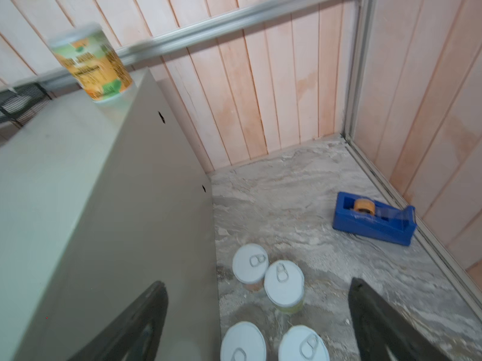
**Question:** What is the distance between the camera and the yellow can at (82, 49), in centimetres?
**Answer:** The yellow can at (82, 49) sits about 28.4 centimetres away.

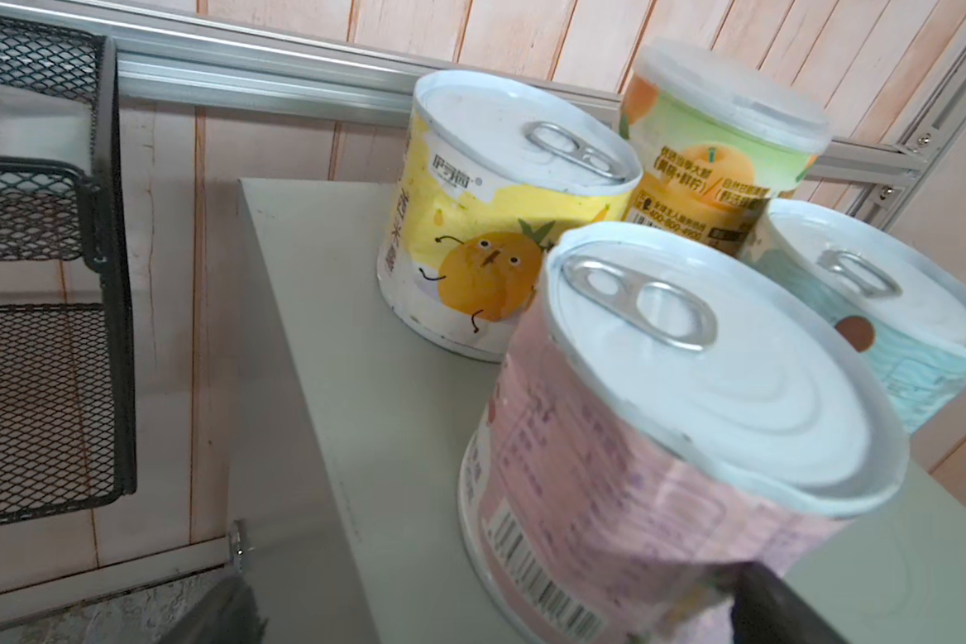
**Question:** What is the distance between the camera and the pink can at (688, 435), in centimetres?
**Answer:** The pink can at (688, 435) sits about 8.8 centimetres away.

